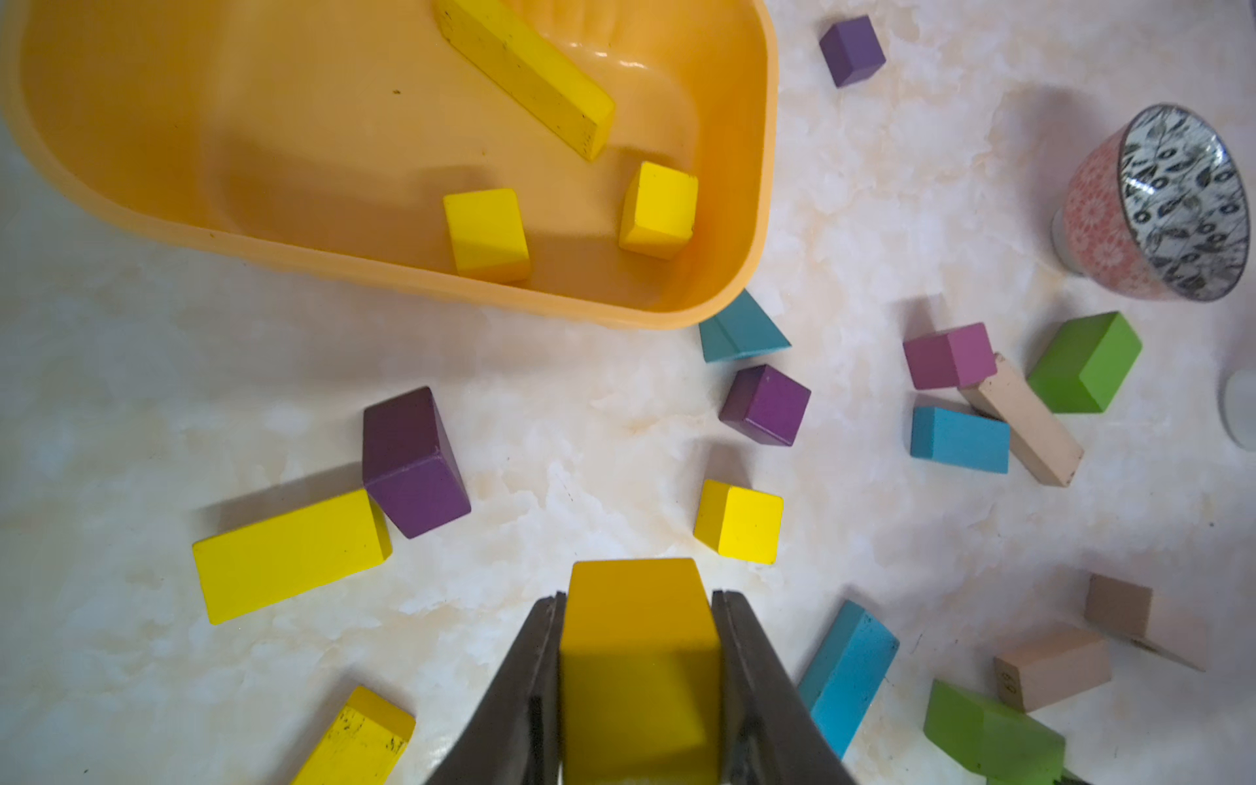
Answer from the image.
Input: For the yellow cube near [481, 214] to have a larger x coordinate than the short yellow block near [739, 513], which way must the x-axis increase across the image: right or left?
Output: left
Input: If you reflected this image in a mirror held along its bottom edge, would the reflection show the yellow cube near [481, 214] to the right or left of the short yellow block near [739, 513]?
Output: left
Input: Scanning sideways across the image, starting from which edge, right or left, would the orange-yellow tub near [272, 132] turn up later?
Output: right
